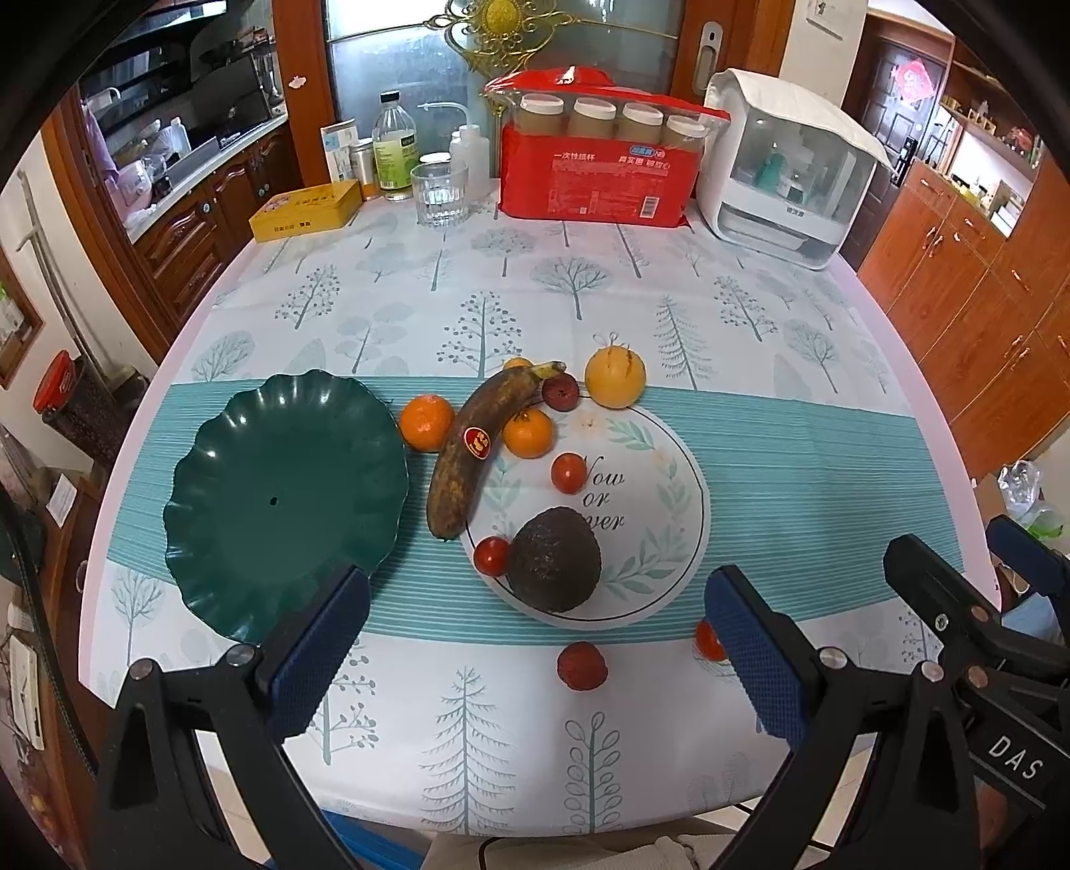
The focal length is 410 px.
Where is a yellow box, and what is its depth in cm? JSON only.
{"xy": [325, 207], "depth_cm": 49.2}
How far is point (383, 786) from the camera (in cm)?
19.7
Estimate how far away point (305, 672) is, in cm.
7.1
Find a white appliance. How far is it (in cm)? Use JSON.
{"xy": [786, 179], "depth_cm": 43.2}
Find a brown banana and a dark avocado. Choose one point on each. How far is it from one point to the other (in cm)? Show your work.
Brown banana: at (510, 391), depth ≈ 30.3 cm
Dark avocado: at (555, 557), depth ≈ 23.7 cm
Difference in the image plane ≈ 11.1 cm
Depth difference = 30.3 - 23.7 = 6.6 cm
Total distance = √(difference in the image plane² + depth difference²) = √(11.1² + 6.6²) = 12.9 cm
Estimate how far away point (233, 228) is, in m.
1.177
